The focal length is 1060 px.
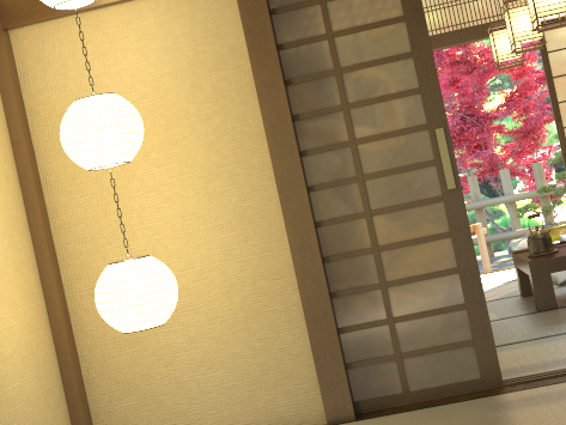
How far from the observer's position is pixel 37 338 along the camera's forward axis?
197 inches

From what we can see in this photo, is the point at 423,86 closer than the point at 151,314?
No

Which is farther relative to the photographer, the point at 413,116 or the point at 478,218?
the point at 478,218

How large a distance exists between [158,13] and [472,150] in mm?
9736

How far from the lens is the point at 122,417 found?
529 cm

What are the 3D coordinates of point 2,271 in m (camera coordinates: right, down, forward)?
(-1.26, 0.26, 4.75)

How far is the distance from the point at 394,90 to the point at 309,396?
1.56 meters

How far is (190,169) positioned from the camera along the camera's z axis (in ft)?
17.1

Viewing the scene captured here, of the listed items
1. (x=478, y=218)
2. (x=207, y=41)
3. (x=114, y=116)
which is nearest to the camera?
(x=114, y=116)

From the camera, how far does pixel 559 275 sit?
8.43 m

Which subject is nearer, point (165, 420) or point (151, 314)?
point (151, 314)

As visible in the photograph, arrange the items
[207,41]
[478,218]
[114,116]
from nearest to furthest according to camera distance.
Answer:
[114,116] < [207,41] < [478,218]

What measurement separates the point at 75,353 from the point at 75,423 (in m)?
0.34

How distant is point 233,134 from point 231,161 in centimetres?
13

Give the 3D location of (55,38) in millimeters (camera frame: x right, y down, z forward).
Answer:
(-1133, -864, 5259)

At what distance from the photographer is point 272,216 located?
5180 millimetres

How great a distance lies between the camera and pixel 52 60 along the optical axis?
5.26 m

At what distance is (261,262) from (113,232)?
0.76 meters

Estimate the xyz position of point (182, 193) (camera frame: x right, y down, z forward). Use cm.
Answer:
(-50, -9, 522)

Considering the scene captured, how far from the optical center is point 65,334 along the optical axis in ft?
17.1

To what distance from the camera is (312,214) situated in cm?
516

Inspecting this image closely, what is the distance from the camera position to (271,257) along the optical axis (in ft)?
17.0

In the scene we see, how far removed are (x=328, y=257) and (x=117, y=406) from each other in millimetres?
1286
